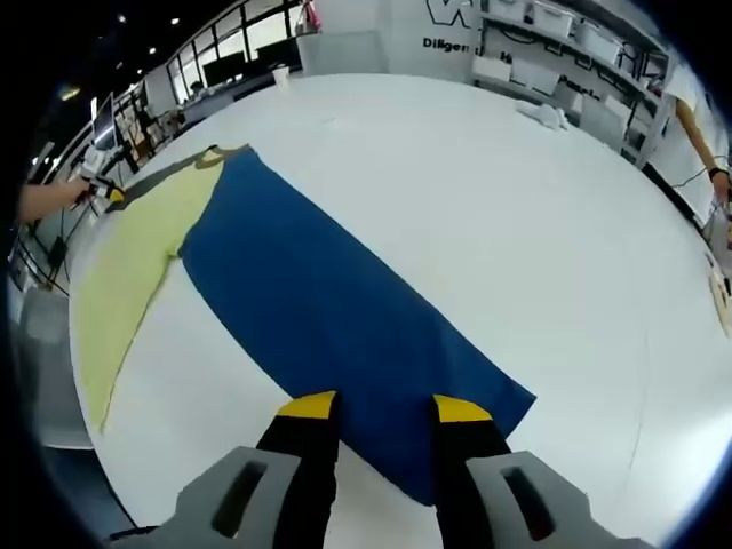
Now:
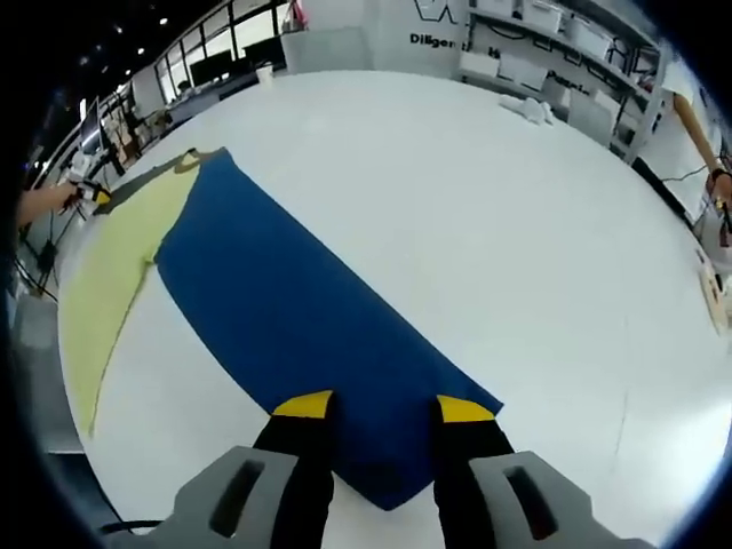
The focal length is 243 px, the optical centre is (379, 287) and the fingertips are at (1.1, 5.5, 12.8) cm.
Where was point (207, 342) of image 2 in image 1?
[236, 336]
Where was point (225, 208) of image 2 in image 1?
[254, 204]
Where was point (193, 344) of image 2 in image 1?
[221, 338]
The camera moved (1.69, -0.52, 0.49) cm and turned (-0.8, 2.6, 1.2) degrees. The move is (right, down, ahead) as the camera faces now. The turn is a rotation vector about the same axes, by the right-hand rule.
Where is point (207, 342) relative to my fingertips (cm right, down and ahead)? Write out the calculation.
Match in image 1: (236, 336)
Lens distortion: too large to triangulate
Depth by eye ≈ 13.3 cm
Right of the camera ≈ -11.8 cm
Down from the camera ≈ 3.8 cm
From the fingertips = (right, down, depth) - fingertips = (-11.8, 3.8, 13.3) - (1.1, 5.5, 12.8) = (-12.9, -1.7, 0.5) cm
Between the fingers? no
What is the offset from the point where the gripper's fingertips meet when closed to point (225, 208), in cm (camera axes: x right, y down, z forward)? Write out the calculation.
Match in image 1: (254, 204)
Lens distortion: too large to triangulate
Depth by eye ≈ 20.0 cm
Right of the camera ≈ -15.6 cm
Down from the camera ≈ -7.9 cm
From the fingertips = (right, down, depth) - fingertips = (-15.6, -7.9, 20.0) - (1.1, 5.5, 12.8) = (-16.7, -13.4, 7.2) cm
Between the fingers? no
